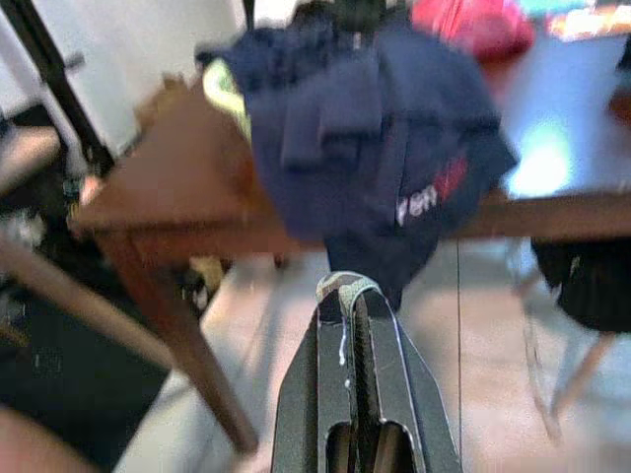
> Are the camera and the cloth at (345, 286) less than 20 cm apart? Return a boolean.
True
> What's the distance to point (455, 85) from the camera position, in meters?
Roughly 0.347 m.
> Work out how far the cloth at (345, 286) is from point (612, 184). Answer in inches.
Roughly 15.3 in.
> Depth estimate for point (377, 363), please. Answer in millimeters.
Roughly 76 mm.
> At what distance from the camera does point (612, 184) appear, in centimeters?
Roughly 37.6 cm.
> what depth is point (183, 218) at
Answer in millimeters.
Roughly 421 mm.
